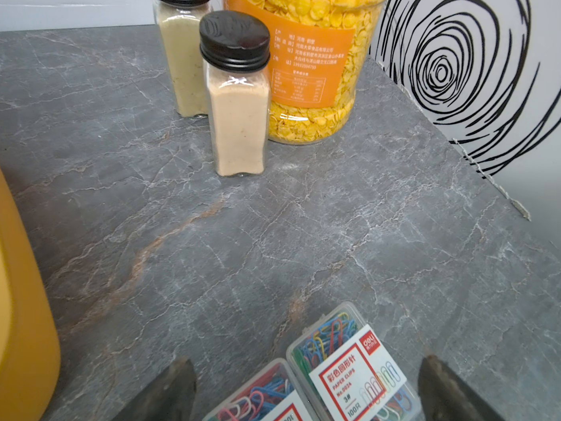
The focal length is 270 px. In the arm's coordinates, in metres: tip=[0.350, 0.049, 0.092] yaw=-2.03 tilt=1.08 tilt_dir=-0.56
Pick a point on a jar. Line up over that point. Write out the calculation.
Jar: pixel (319, 16)
Spot straight below the gripper: (288, 385)
Offset right in the picture ≈ 0.001 m
Offset up in the picture ≈ 0.191 m
Picture right, in the arm's axes = (cos(yaw), sin(yaw)) = (cos(-2.03), sin(-2.03)) = (-0.443, -0.896)
Picture up, in the arm's axes = (-sin(yaw), cos(yaw)) = (0.896, -0.443)
Move = offset right * picture right + offset up * picture up = 0.001 * (-0.443, -0.896) + 0.191 * (0.896, -0.443) = (0.171, -0.086) m
Target = tip + move = (0.350, 0.049) + (0.171, -0.086) = (0.521, -0.037) m
Length of the move = sqrt(0.171^2 + (-0.086)^2) = 0.191 m
Already lined up (within 0.02 m)? 0.191 >= 0.02, so no
